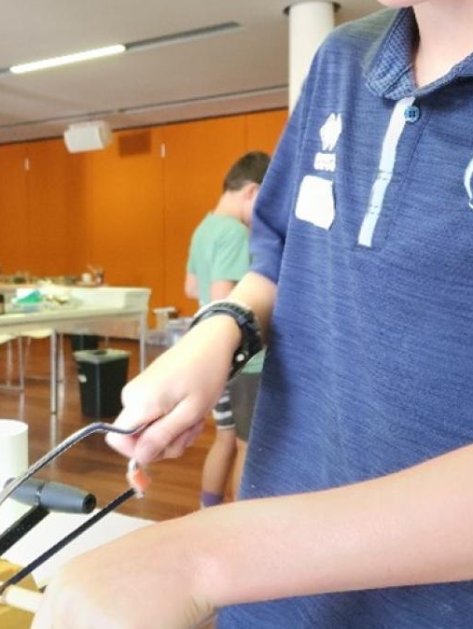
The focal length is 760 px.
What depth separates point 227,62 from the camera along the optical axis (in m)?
6.66

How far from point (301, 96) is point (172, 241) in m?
8.94

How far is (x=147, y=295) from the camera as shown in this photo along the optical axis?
594 centimetres

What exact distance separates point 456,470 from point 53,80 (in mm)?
7337

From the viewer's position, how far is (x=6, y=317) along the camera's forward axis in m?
4.82

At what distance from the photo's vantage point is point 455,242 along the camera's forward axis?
1.84 feet

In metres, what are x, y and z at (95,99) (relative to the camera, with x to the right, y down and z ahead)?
(-1.56, -2.38, 8.10)

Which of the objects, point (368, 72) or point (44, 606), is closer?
point (44, 606)

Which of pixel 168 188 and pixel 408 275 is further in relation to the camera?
pixel 168 188

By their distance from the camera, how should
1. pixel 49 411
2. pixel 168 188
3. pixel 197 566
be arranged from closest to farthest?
pixel 197 566, pixel 49 411, pixel 168 188

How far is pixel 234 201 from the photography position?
361 cm

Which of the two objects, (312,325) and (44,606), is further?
(312,325)

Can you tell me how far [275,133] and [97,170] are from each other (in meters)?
2.78

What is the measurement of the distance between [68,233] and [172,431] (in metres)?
10.2

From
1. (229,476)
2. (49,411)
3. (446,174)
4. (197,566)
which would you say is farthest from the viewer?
(49,411)

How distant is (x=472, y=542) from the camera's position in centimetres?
46

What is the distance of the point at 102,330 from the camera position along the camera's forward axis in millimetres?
6259

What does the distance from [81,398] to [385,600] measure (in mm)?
5138

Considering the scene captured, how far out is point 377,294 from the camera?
0.61 metres

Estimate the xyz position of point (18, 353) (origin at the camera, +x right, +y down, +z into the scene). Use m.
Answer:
(-2.62, 0.46, 8.98)

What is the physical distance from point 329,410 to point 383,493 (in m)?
0.21

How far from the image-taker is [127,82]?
7319mm

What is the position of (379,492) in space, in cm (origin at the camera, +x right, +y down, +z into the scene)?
(8, 10, 47)
